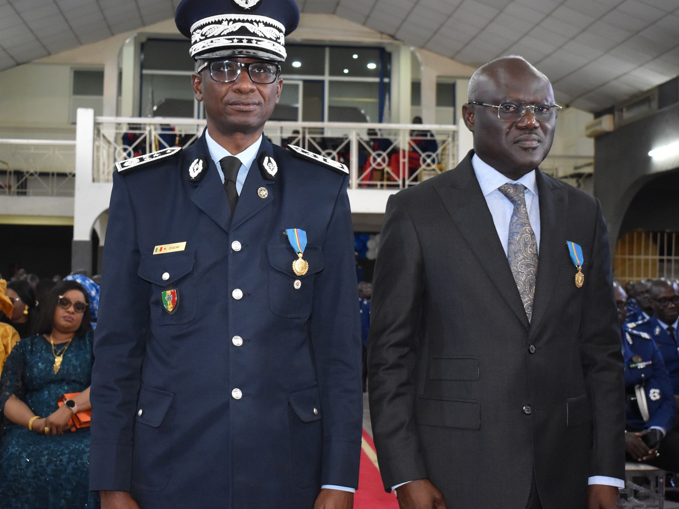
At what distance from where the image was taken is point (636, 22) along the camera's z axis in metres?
9.77

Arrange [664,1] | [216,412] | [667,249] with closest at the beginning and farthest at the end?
[216,412]
[664,1]
[667,249]

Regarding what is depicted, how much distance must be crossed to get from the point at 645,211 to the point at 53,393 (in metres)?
11.5

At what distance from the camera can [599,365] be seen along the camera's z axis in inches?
75.4

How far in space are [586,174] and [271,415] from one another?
13888 millimetres

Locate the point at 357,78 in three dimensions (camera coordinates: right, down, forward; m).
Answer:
(0.37, -3.60, 15.78)

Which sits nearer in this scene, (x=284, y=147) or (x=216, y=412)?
(x=216, y=412)

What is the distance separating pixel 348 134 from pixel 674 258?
594cm

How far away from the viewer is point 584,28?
1045 cm

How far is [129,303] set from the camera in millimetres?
1666

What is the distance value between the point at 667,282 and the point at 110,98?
10.9 meters

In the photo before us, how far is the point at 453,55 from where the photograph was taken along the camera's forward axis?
1404cm

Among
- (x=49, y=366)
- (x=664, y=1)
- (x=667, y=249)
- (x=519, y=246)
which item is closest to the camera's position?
(x=519, y=246)

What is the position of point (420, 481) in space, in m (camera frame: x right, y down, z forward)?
(0.19, 0.53, 1.79)

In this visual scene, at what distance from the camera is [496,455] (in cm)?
180

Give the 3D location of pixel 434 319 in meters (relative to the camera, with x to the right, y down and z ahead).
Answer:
(0.24, 0.16, 1.91)

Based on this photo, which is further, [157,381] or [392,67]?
[392,67]

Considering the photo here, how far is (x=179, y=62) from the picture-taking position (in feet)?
50.9

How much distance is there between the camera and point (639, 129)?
11.8 metres

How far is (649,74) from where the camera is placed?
11065 millimetres

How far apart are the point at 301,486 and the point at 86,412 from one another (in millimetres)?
2439

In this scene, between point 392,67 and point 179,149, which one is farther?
point 392,67

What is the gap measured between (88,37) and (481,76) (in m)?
12.9
